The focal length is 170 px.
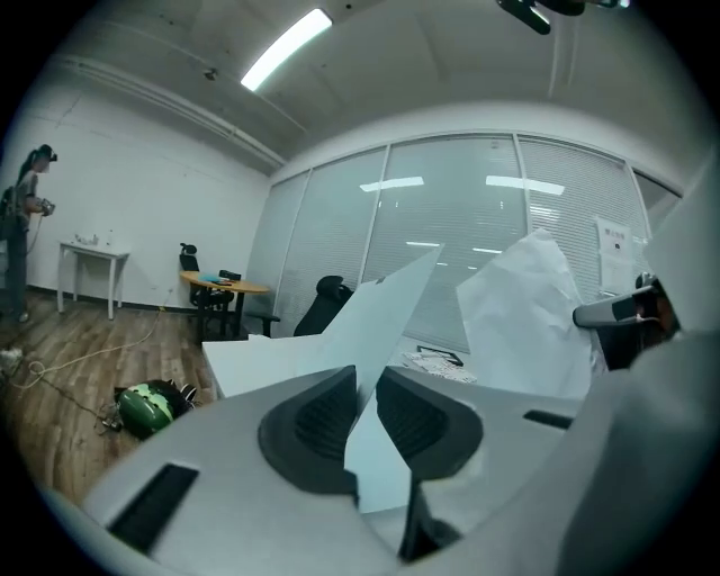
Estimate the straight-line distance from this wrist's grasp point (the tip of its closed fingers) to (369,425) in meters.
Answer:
0.23

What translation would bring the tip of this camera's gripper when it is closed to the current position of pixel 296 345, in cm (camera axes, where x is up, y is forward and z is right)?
(-15.3, 42.6, -23.3)

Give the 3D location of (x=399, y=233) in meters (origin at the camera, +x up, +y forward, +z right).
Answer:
(0.377, 1.194, 0.270)

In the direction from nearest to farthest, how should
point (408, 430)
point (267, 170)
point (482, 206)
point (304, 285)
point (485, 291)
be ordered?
1. point (408, 430)
2. point (485, 291)
3. point (482, 206)
4. point (304, 285)
5. point (267, 170)

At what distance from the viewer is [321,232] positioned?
1612mm

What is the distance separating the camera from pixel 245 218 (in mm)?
2313

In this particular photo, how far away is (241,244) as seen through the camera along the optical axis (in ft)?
7.64

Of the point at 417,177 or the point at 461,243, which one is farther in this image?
the point at 417,177

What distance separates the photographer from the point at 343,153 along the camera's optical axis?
1.62 metres

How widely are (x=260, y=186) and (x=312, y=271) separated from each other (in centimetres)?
215.5

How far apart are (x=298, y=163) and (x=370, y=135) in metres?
1.23

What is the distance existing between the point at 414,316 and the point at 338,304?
51.4 centimetres

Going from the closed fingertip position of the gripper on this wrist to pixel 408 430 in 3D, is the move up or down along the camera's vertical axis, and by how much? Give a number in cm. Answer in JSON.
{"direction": "down", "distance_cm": 1.8}

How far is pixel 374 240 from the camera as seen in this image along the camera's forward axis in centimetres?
129.9

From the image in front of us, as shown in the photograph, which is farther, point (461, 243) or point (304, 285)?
point (304, 285)

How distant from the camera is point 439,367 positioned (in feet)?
1.67

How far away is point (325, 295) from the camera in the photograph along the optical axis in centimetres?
123.6

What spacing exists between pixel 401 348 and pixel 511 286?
665 mm

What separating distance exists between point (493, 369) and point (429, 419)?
18.6 centimetres

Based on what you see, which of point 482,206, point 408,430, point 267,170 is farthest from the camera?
point 267,170

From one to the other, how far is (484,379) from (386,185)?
1495mm

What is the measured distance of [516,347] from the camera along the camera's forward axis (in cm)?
16.4

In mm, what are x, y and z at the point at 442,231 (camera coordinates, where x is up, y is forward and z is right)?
(358, 1040, 529)

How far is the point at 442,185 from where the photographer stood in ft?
3.51

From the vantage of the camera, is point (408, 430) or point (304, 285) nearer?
point (408, 430)

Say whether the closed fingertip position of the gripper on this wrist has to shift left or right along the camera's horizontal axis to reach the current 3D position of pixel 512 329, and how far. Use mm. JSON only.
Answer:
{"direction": "right", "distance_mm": 185}

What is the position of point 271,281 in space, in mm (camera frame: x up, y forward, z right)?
(41, 1956, -1127)
